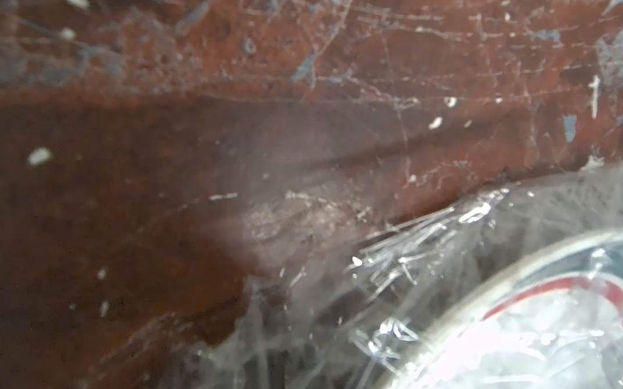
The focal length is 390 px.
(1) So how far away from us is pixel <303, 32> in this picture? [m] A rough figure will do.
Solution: 0.07
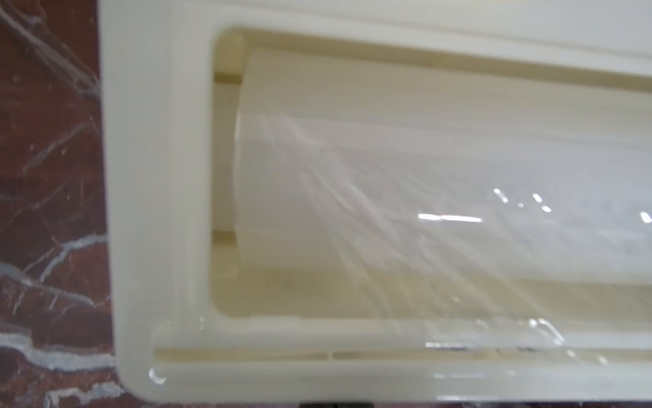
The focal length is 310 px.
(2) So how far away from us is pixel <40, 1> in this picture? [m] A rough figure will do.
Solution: 0.12
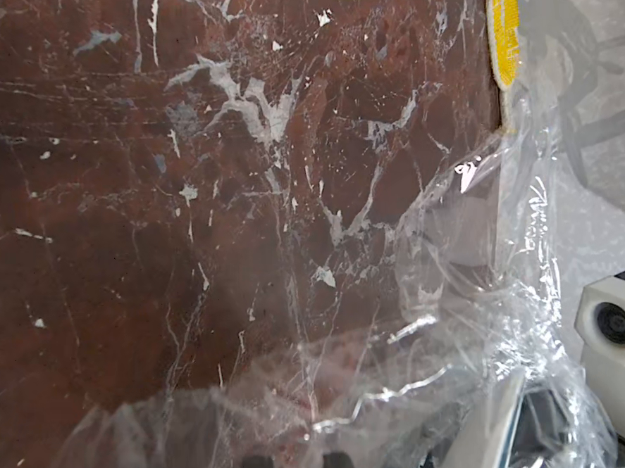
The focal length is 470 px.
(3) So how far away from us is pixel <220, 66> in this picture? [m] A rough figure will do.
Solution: 0.23
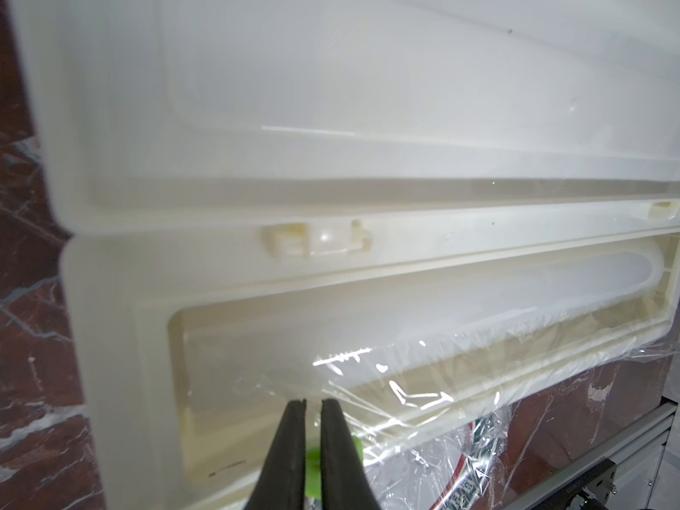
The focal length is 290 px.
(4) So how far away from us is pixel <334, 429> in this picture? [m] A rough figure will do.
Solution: 0.08
